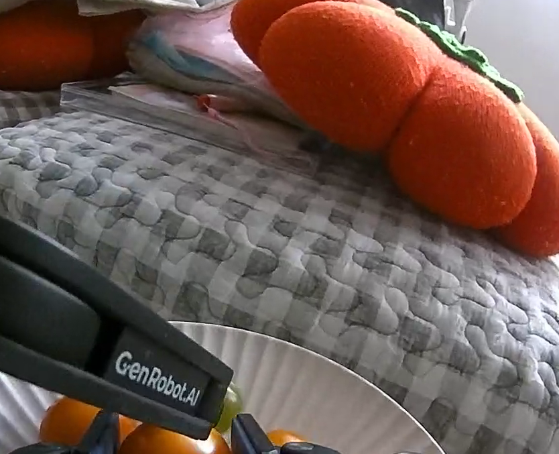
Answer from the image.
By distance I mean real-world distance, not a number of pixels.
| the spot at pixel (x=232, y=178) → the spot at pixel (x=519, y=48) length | 2.014 meters |
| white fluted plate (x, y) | (x=313, y=371) |
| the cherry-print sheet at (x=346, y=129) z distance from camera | no cherry-print sheet visible |
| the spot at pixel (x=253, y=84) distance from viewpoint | 0.488 meters |
